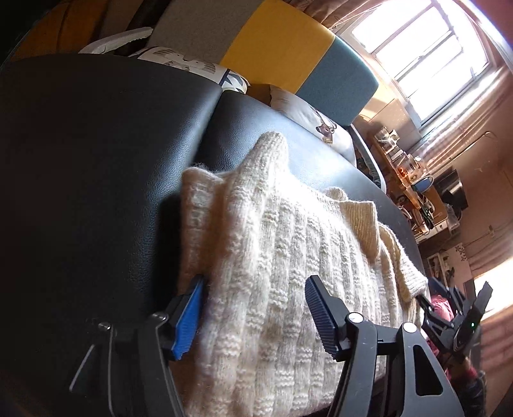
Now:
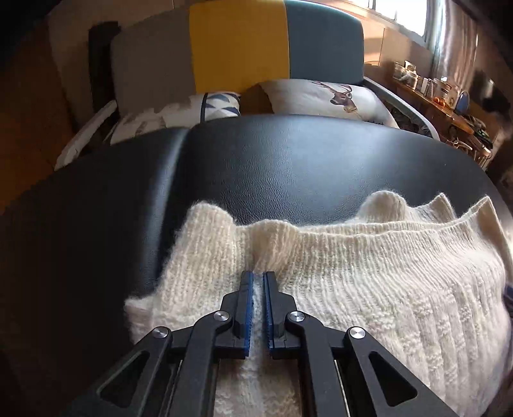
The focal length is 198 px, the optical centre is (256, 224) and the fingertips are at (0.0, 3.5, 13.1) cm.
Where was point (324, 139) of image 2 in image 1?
[309, 149]
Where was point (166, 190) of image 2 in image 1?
[201, 123]
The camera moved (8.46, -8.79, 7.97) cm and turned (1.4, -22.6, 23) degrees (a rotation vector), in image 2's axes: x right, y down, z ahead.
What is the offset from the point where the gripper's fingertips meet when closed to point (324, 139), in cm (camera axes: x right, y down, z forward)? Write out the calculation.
Same point in image 1: (309, 149)
Lens distortion: too large to triangulate
Estimated depth ≈ 25.2 cm
Right of the camera ≈ 9.7 cm
Down from the camera ≈ -12.2 cm
From the fingertips = (right, down, depth) − fingertips = (9.7, -12.2, 25.2) − (0.0, 3.5, 13.1) = (9.7, -15.7, 12.1) cm
Would closing now pinch that exact spot? no
